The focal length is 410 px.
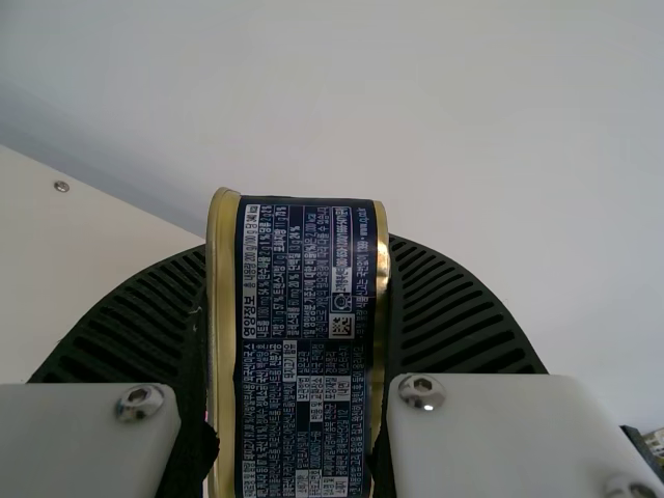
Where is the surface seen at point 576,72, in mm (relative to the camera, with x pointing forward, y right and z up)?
(487, 297, 207)

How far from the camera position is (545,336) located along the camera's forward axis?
0.843 meters

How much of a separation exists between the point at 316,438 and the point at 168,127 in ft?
1.482

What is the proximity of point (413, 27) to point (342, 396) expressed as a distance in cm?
43.2

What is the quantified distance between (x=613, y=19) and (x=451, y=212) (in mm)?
295

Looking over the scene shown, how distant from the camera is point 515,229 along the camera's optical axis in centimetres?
63.0

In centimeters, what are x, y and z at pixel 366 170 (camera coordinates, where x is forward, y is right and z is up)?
(55.2, 4.7, 9.8)

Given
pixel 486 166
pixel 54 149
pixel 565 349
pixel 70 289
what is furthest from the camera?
pixel 565 349

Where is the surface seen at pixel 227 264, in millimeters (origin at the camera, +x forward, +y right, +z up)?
(104, -27, -6)

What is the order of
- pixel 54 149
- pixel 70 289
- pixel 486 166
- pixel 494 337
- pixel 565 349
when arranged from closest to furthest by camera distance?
pixel 494 337, pixel 70 289, pixel 54 149, pixel 486 166, pixel 565 349

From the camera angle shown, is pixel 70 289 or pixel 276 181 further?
pixel 276 181

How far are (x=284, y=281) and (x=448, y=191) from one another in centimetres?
52.3

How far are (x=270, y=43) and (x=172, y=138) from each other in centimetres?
16.4

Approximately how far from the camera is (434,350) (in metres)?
0.086

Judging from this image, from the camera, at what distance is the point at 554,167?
566 millimetres

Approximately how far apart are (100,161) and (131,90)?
0.106m

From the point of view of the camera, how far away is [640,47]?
473 millimetres

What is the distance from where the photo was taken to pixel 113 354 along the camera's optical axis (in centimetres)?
8.0

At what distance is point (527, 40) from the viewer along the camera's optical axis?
45.9 cm

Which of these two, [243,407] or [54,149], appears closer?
[243,407]

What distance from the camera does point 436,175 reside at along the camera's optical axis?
0.570 metres

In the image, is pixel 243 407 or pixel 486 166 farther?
pixel 486 166

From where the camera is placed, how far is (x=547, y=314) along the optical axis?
0.780 m
